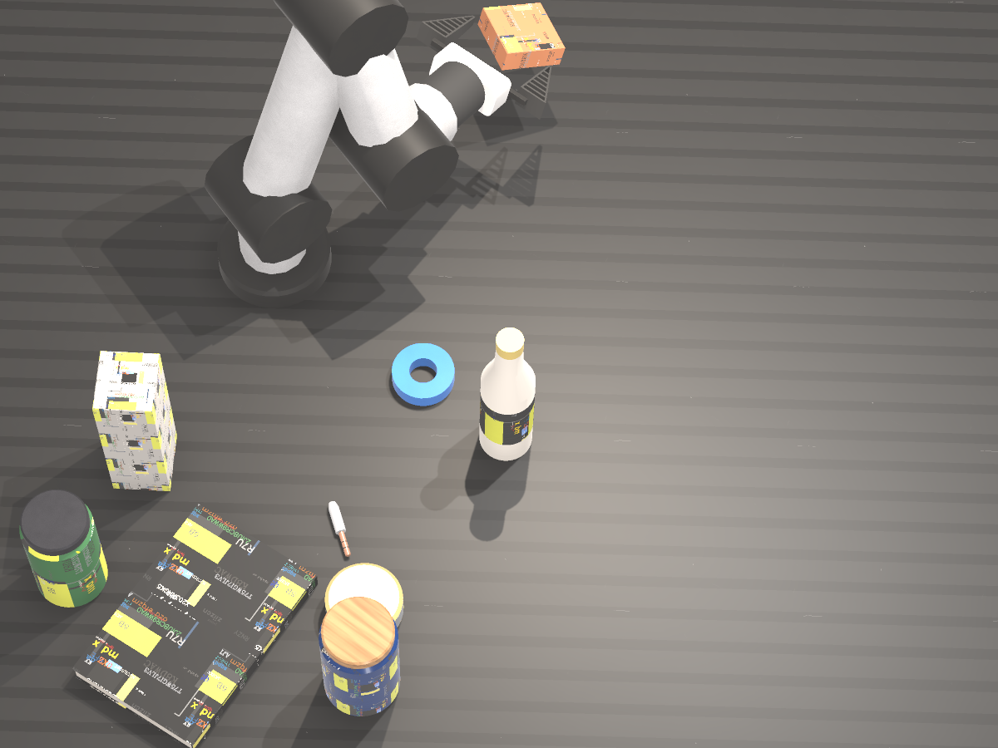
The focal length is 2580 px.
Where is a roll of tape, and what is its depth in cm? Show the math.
Position in the image: (419, 359)
Edge pixels: (392, 374), (453, 374)
Size in pixels = 453 − 392 = 61 px
True size ≈ 7.0 cm
Depth = focal length × true size ÷ size in pixels = 2580 × 7.0 ÷ 61 = 296.1 cm
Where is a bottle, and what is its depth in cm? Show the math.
Position in the image: (507, 399)
Edge pixels: (481, 392), (534, 395)
Size in pixels = √((534 − 481)² + (395 − 392)²) = 53 px
True size ≈ 5.8 cm
Depth = focal length × true size ÷ size in pixels = 2580 × 5.8 ÷ 53 = 282.3 cm
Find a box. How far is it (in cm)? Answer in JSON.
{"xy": [135, 420], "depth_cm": 273.1}
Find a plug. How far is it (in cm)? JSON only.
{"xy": [338, 525], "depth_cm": 285.6}
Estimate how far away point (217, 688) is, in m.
2.751
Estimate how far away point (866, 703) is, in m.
2.782
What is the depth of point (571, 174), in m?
3.088
